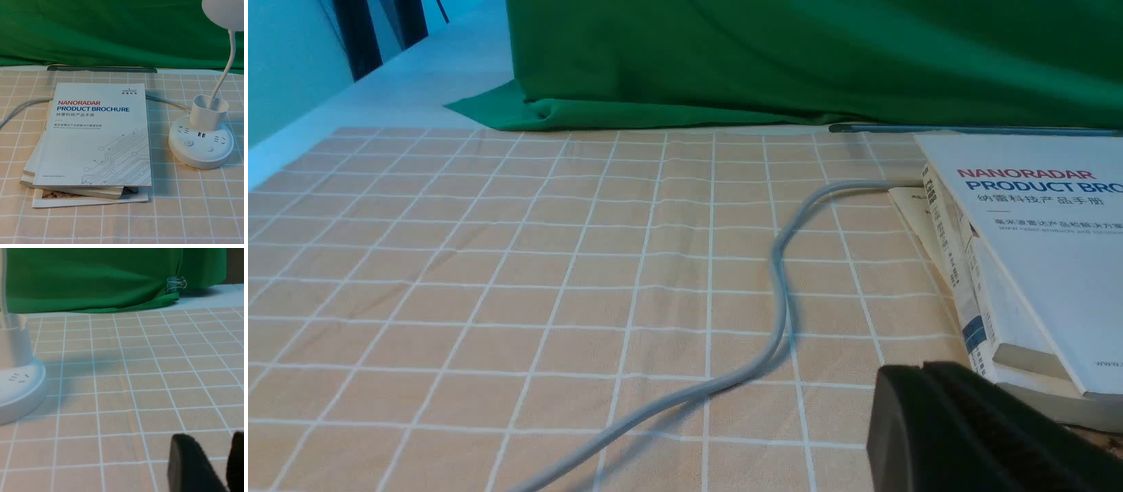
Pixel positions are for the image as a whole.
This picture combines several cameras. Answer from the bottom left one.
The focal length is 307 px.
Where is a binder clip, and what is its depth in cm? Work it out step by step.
Position in the image: (177, 282)
Opposite edges: (166, 285), (186, 284)
Span in the image = √((186 − 166)² + (285 − 284)²) = 20 px
Actual span ≈ 4.1 cm
Depth = focal length × actual span ÷ span in the image = 307 × 4.1 ÷ 20 = 62.9 cm
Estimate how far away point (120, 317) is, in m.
0.605
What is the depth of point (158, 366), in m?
0.454
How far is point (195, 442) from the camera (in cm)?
10.9
